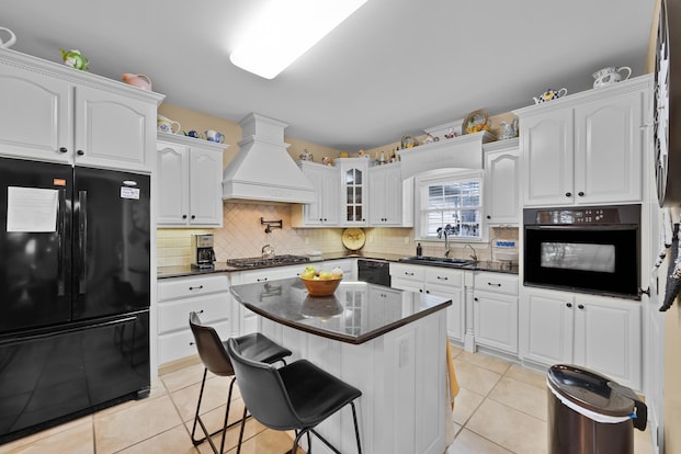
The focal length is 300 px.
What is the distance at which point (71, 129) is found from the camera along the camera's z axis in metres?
2.08

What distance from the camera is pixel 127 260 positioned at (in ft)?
7.52

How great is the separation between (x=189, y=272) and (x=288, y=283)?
4.19 feet

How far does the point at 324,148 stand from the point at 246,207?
173 centimetres

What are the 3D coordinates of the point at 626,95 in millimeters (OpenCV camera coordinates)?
(2163, -990, 2247)

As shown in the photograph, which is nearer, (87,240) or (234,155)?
(87,240)

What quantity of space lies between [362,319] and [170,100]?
3146 millimetres

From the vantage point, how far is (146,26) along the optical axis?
2007mm

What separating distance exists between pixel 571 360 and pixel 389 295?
188 centimetres

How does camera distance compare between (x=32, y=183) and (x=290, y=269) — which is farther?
(x=290, y=269)

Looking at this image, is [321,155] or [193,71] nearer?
[193,71]

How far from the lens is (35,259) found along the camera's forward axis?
192 cm

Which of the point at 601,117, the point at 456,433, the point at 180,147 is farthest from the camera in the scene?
the point at 180,147

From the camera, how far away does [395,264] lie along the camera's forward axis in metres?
3.79

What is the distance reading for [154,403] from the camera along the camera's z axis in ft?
7.51

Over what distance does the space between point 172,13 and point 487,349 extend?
3.86m

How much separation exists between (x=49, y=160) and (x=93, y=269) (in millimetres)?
787

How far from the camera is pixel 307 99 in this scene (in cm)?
308

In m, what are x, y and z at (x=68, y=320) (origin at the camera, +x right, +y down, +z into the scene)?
(-1.88, 0.65, 2.03)

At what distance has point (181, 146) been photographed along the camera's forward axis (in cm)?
306

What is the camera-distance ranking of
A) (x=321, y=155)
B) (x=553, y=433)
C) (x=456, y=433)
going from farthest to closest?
(x=321, y=155) > (x=456, y=433) > (x=553, y=433)

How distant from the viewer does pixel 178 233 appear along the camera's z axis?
10.9 ft

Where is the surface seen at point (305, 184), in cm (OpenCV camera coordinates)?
(-47, -57, 397)
